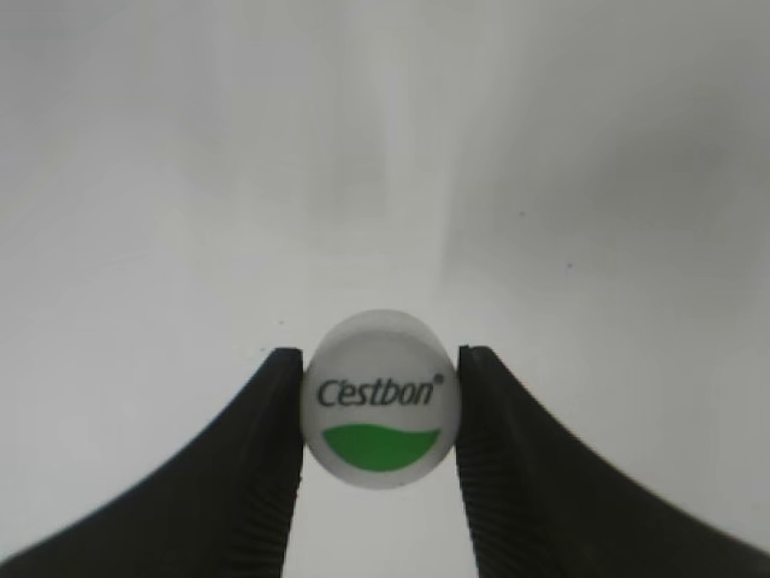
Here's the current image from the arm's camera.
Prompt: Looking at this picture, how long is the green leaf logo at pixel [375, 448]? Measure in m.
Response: 0.017 meters.

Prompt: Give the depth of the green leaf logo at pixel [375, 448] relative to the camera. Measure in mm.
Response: 106 millimeters.

